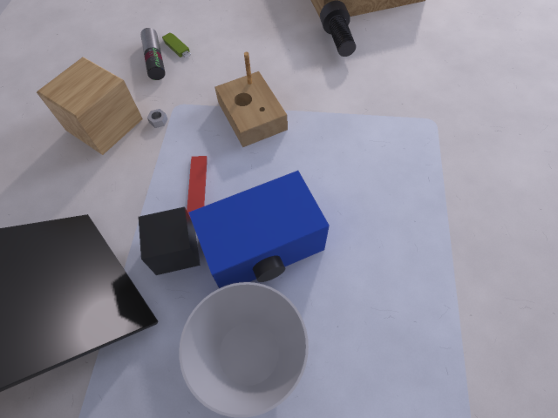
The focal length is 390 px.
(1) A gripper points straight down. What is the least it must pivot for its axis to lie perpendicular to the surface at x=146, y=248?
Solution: 0°.
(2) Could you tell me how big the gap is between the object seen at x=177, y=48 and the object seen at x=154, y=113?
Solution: 8.1 cm.
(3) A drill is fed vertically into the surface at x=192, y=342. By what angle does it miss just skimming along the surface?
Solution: 24°.
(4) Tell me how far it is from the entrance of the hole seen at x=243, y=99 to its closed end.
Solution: 1.1 cm.
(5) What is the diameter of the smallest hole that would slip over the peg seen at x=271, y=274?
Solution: 2.3 cm.
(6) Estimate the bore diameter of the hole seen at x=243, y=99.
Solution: 1.7 cm.
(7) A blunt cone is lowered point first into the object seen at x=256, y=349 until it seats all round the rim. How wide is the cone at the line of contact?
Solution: 8.0 cm.
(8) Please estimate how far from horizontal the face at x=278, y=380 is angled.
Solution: 57°.
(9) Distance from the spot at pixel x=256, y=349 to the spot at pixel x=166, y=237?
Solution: 10.5 cm.
